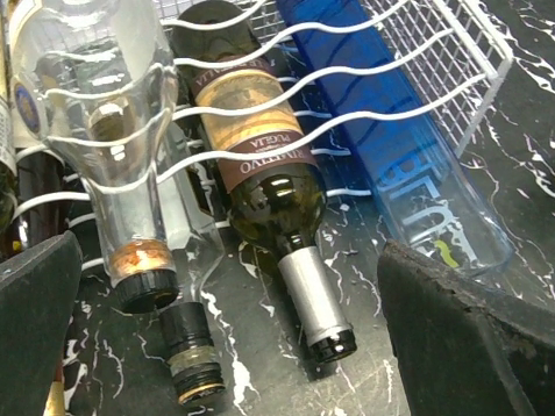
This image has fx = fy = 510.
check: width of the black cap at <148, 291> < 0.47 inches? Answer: no
